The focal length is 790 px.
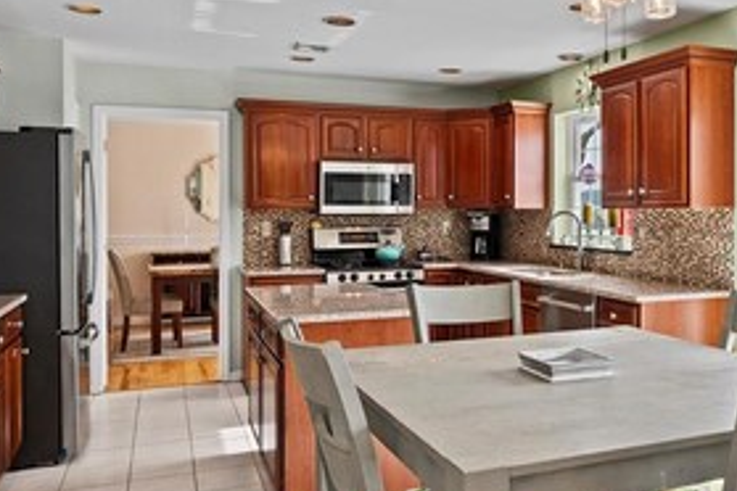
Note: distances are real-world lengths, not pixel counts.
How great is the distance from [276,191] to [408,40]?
174cm

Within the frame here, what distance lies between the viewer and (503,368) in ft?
7.19

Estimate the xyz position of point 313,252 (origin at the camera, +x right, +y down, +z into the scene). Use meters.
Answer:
(-0.40, 0.04, 6.47)

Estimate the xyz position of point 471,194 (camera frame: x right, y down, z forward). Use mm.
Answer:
(872, -427, 6430)

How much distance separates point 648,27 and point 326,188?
9.07 feet

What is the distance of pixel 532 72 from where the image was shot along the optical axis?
6025mm

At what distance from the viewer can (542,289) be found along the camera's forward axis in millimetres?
4885

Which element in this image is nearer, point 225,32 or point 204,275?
point 225,32

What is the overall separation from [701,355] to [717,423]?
0.76 m

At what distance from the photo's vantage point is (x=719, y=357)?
88.3 inches

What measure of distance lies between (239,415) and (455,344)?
3.06m

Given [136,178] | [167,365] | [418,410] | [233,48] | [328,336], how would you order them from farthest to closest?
[136,178]
[167,365]
[233,48]
[328,336]
[418,410]

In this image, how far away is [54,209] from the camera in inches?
166

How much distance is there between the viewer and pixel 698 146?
3.91m

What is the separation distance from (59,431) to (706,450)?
3633mm

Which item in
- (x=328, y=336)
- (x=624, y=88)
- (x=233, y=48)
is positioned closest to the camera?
(x=328, y=336)

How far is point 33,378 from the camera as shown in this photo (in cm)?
432

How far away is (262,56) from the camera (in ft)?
18.6

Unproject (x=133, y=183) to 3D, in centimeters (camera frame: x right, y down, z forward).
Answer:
(-244, -68, 895)

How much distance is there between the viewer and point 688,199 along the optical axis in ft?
12.9

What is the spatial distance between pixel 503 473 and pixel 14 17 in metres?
4.34

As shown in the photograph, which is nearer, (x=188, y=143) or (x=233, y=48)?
(x=233, y=48)

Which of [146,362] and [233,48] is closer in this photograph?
[233,48]
